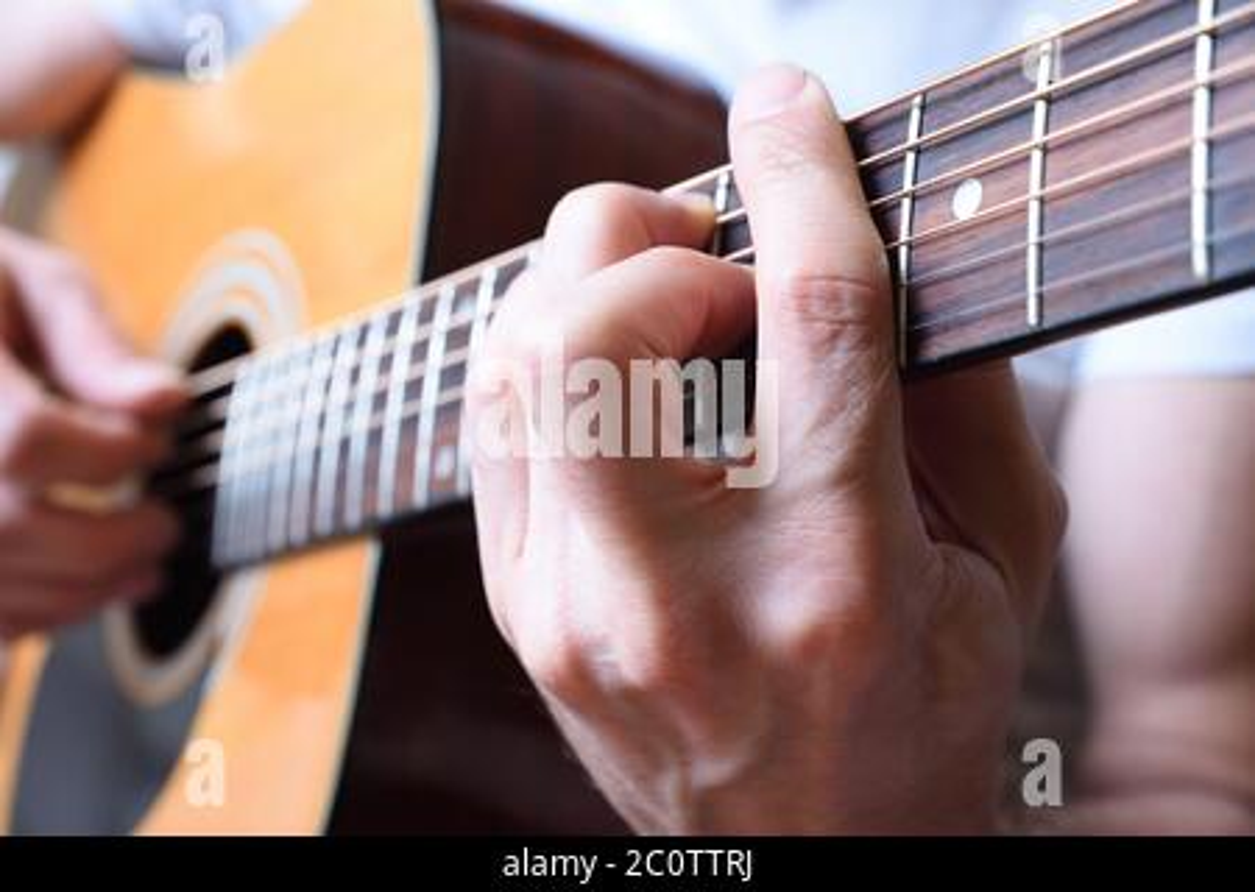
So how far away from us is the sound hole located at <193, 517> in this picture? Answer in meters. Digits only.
0.660
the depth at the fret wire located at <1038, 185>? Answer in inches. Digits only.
15.8
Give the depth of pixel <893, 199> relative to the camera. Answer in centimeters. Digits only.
42.3
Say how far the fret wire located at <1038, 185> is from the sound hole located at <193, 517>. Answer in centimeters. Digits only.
32.4
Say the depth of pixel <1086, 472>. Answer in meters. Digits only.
0.518
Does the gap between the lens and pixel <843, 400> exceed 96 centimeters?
No.
